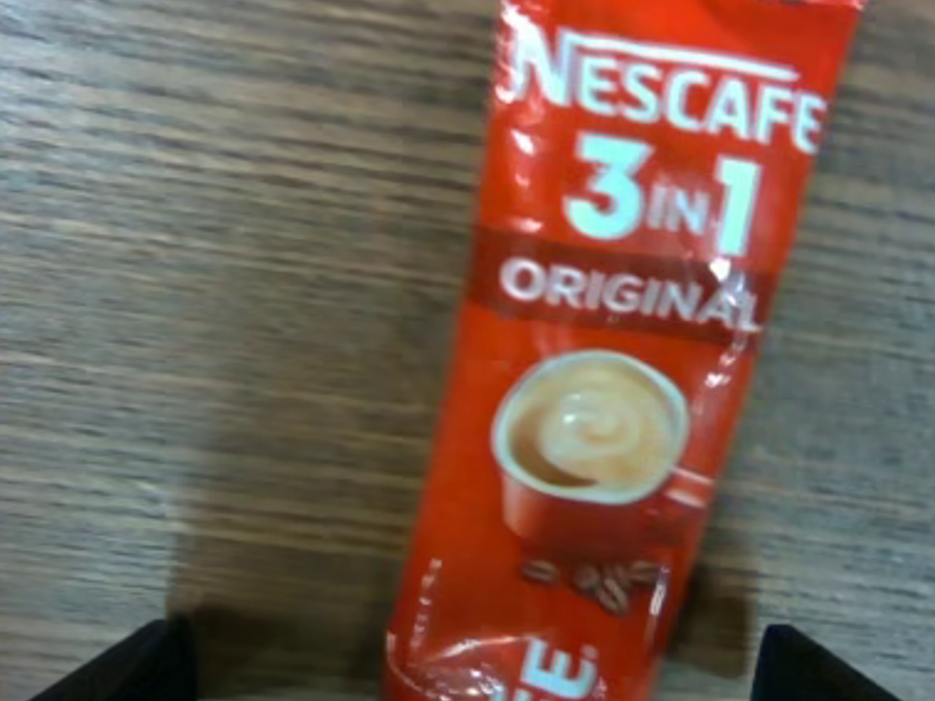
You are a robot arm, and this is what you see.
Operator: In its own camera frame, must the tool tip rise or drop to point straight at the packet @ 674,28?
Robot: up
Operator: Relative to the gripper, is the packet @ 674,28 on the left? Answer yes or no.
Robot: no
